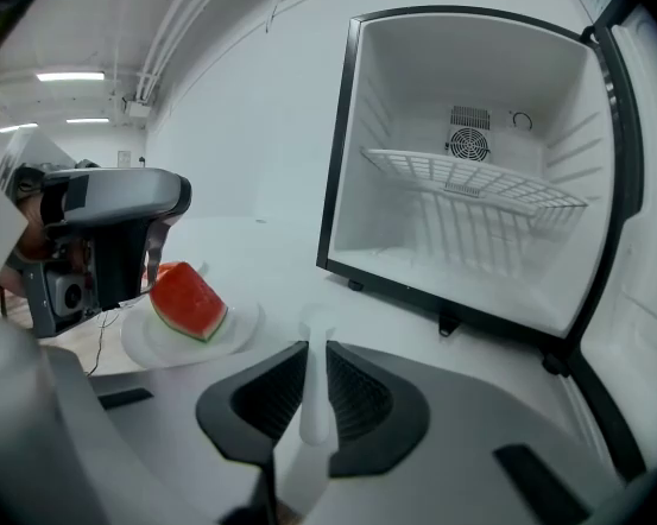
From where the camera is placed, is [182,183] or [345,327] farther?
[345,327]

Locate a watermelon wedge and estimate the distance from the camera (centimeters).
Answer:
(188, 301), 14.3 centimeters

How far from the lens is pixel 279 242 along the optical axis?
0.509 metres

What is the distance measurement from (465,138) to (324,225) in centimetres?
35.9

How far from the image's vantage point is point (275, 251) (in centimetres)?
44.3

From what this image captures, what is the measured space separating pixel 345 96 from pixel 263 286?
327mm

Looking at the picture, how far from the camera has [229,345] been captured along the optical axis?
0.495ft

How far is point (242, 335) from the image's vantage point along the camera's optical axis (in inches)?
6.59

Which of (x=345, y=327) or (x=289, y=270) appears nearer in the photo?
(x=345, y=327)

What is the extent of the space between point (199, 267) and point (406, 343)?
36.0 cm

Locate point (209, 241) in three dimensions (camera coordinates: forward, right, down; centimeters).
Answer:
(45.6, -34.2, -5.8)

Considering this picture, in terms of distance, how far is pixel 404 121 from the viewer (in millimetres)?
341

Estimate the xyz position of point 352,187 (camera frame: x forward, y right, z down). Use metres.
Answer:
(0.269, 0.038, -0.119)

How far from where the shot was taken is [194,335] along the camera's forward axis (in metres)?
0.141

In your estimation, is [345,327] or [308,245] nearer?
[345,327]

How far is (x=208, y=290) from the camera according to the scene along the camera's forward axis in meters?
0.165

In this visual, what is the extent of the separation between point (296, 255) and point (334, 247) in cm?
17.0

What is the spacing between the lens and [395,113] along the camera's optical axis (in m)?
0.333
